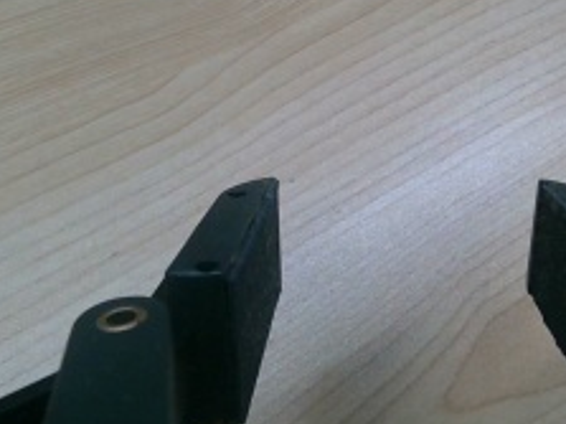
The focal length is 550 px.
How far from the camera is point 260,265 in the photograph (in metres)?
0.086

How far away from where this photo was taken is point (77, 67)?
0.620ft

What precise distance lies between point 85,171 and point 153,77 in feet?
0.127

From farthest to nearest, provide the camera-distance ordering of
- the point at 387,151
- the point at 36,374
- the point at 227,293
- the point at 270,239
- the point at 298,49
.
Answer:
the point at 298,49 > the point at 387,151 > the point at 36,374 > the point at 270,239 > the point at 227,293

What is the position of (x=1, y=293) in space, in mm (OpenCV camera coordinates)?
(-71, 20, 151)

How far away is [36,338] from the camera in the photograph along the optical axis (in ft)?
0.472

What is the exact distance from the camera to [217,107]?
0.175 m

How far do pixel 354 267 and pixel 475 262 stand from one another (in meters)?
0.032

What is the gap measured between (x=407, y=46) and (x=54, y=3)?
5.01 inches

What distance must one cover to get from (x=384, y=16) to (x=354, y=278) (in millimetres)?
98

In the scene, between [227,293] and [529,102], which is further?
[529,102]

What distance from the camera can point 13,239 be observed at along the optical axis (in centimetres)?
15.9

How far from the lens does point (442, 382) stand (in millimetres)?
127

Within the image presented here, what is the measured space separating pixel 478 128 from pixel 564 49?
0.047 m

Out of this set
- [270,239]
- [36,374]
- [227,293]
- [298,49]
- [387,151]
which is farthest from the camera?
[298,49]

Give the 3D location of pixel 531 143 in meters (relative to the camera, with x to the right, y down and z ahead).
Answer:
(0.074, -0.020, 0.156)

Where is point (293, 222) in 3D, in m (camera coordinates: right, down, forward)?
(0.003, 0.003, 0.152)

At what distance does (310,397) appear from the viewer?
0.130 m

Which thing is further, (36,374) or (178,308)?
(36,374)

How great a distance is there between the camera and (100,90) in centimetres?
18.3

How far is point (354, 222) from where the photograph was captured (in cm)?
15.0

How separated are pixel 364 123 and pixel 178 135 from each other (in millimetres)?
56

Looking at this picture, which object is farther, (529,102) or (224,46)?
(224,46)
